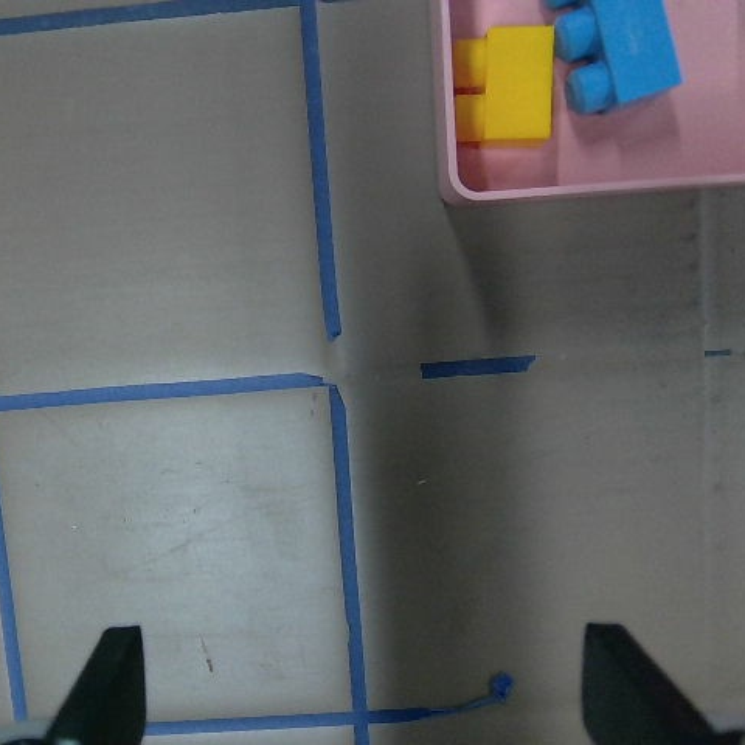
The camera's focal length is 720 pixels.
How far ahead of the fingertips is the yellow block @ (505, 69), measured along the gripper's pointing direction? 283 millimeters
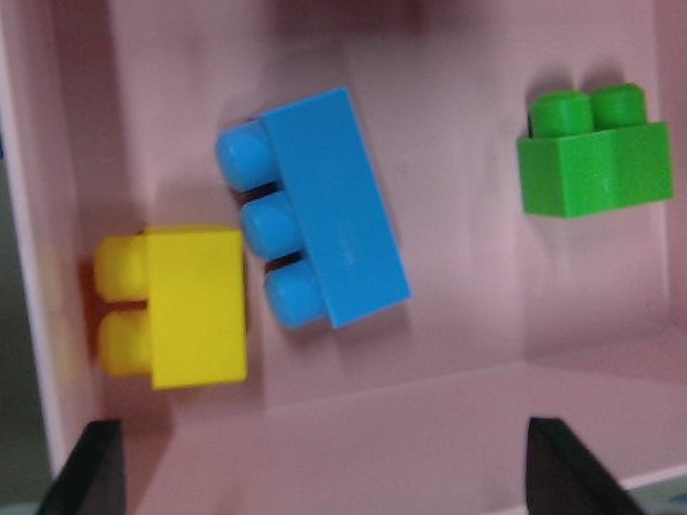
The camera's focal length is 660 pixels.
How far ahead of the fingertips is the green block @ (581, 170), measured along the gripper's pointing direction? 145 millimeters
